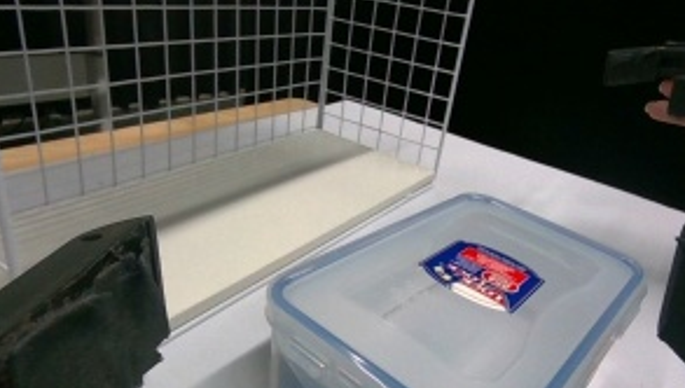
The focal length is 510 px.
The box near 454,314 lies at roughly 0.222 m from the camera.
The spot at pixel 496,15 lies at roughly 0.760 m from the camera.
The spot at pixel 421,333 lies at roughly 0.208 m from the camera.
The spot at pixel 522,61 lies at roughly 0.754 m from the camera.
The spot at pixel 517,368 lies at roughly 0.196 m from the camera.
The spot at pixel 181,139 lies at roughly 0.514 m from the camera.
